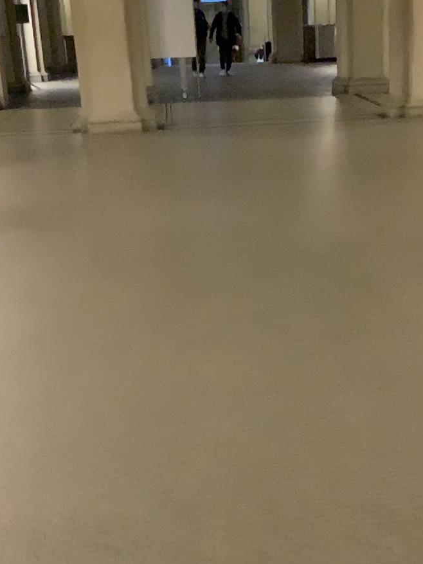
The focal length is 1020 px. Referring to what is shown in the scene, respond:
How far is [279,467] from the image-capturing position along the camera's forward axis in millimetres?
3488

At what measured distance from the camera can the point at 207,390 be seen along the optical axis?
4244mm

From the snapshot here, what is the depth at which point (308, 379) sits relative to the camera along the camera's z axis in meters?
4.28

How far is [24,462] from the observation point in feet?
12.1

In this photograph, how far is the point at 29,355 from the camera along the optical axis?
4.80 meters

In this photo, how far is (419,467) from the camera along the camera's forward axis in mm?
3408

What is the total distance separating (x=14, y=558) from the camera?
3000mm
